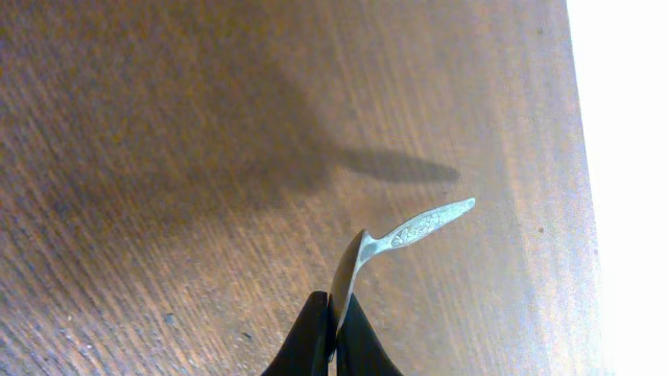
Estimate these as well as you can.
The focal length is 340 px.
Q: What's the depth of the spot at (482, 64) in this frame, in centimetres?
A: About 20.1 cm
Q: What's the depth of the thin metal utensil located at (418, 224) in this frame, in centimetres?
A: About 16.6 cm
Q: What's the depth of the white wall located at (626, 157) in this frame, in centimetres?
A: About 29.6 cm
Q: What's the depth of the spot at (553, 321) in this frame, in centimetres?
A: About 28.2 cm
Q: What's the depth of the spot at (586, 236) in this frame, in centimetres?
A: About 32.2 cm
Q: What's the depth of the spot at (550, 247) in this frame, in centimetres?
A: About 27.2 cm
